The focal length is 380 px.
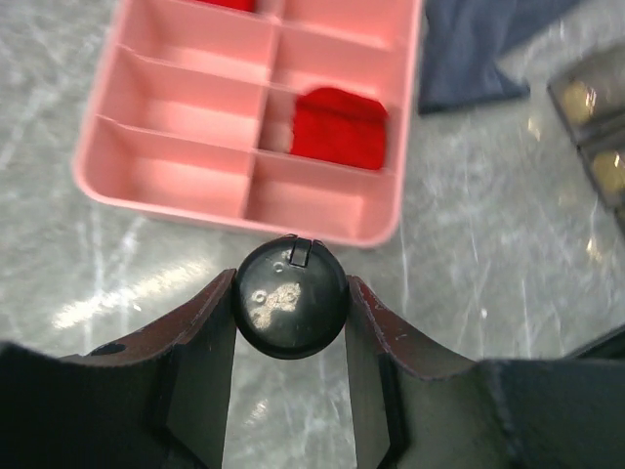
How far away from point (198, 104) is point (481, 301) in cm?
33.5

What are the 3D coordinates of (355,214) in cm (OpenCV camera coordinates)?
(4.3, -2.2, 36.9)

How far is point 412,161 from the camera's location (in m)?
0.392

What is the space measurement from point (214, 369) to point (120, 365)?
0.053m

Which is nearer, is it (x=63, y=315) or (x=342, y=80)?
(x=63, y=315)

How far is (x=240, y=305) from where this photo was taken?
0.423 feet

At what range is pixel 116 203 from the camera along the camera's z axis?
0.262m

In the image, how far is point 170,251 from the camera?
1.127ft

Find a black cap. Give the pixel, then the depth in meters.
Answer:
[290,295], 0.130 meters

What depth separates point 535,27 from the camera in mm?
437

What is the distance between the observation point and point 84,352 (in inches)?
12.61

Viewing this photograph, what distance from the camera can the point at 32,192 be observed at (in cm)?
33.6

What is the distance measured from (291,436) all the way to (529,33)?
50.0 centimetres

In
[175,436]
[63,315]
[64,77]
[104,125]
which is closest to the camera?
[175,436]

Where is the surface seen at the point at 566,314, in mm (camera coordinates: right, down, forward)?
(263, 79, 389)

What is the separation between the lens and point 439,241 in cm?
38.1

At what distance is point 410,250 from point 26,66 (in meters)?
0.403
